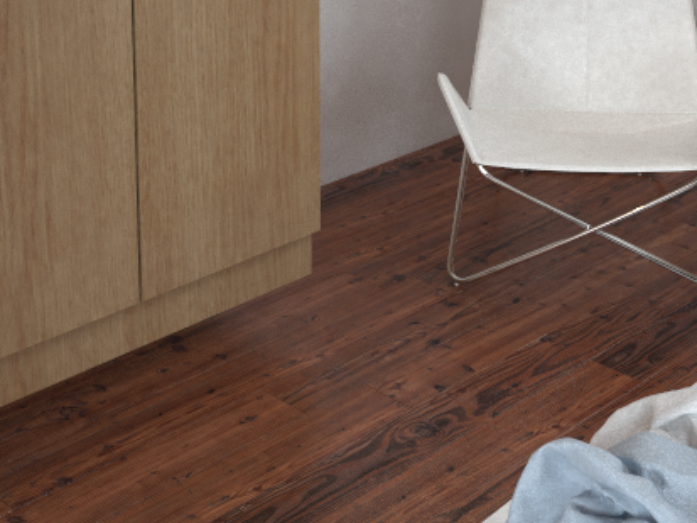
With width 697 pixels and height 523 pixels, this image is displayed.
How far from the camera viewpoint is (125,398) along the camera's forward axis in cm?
307

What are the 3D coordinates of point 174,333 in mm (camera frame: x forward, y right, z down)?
(3302, -356, 136)

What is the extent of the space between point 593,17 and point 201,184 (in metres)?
1.23

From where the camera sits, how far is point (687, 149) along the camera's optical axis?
3292 mm

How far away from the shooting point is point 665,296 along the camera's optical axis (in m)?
3.37

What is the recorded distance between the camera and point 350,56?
3.92 m

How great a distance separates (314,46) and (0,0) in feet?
2.34

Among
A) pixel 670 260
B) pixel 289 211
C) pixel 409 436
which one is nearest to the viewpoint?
pixel 409 436

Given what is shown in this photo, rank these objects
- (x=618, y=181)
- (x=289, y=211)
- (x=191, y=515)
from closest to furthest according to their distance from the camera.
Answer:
(x=191, y=515)
(x=289, y=211)
(x=618, y=181)

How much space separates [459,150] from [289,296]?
0.96 m

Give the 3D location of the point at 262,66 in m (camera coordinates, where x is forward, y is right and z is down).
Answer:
(2.93, -0.17, -0.37)

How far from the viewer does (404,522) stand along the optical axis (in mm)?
2674

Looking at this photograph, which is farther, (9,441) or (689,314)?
(689,314)

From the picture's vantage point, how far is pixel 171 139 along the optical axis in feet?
9.31

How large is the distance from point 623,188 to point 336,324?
1.02 m

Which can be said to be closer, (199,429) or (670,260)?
(199,429)

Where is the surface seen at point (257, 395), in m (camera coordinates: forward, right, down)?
(3.06, -0.17, 0.25)

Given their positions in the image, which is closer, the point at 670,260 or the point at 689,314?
the point at 689,314

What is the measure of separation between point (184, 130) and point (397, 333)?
27.6 inches

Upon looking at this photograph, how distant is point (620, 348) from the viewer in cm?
317

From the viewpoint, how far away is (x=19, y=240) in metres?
2.69

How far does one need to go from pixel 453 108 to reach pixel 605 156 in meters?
0.36

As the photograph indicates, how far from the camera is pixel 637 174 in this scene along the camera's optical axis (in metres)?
4.01
